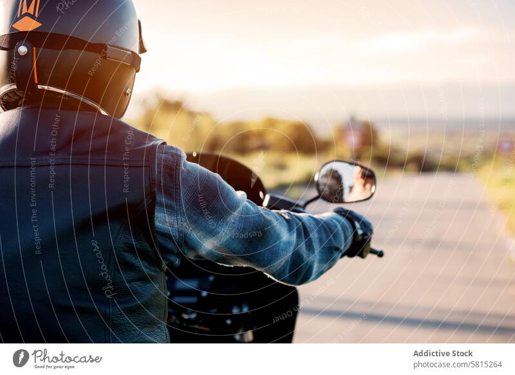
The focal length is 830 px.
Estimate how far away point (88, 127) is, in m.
1.498
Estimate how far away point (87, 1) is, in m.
1.689
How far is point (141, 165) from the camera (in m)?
1.467
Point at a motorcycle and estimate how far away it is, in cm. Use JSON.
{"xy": [250, 288], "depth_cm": 198.9}
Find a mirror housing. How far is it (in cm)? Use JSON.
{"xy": [345, 182], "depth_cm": 177.9}
